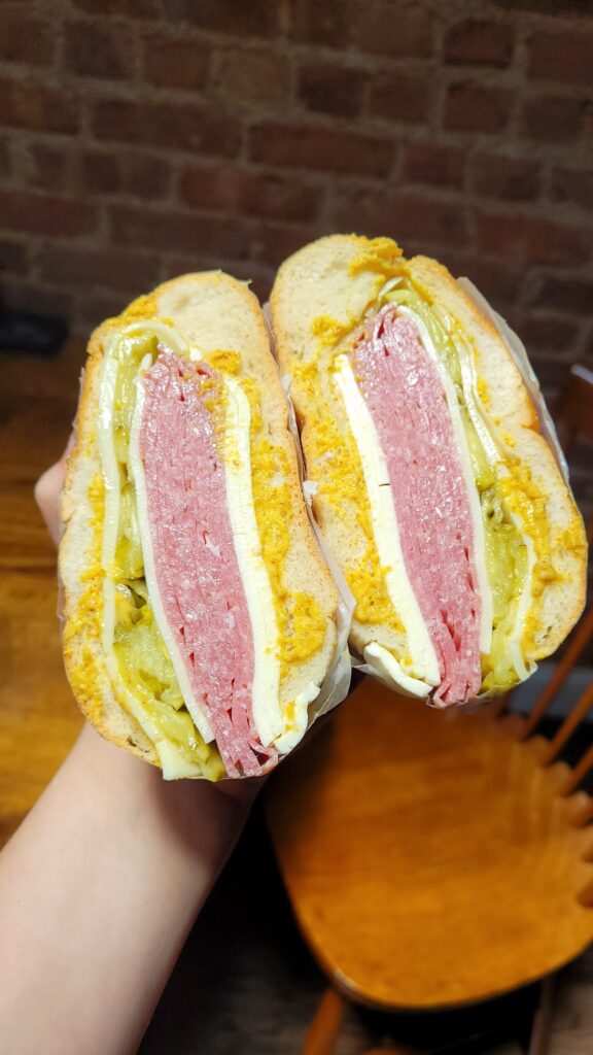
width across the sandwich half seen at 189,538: 0.062 m
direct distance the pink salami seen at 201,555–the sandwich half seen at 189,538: 0.005 m
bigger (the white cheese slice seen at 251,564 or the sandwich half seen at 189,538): the sandwich half
